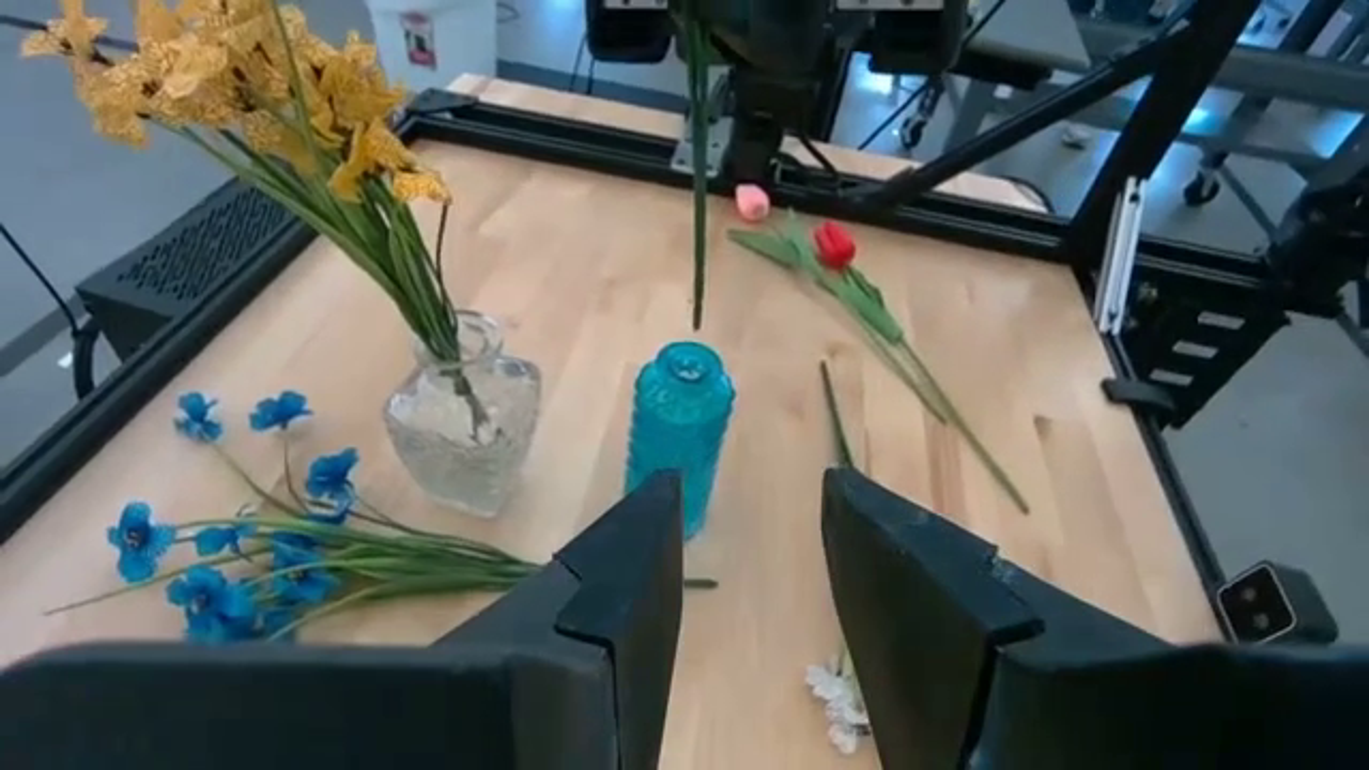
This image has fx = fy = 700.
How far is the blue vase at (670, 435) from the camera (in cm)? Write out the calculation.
Physical size ≈ 4.8 cm
Edges: (632, 426), (719, 447)
Size in pixels = √((719 - 632)² + (447 - 426)²) = 89 px
Distance = focal length × physical size / size in pixels = 700 × 4.8 / 89 = 37.8 cm
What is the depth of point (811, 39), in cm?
31.1
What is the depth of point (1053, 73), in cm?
110.0
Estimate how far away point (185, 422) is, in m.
0.45
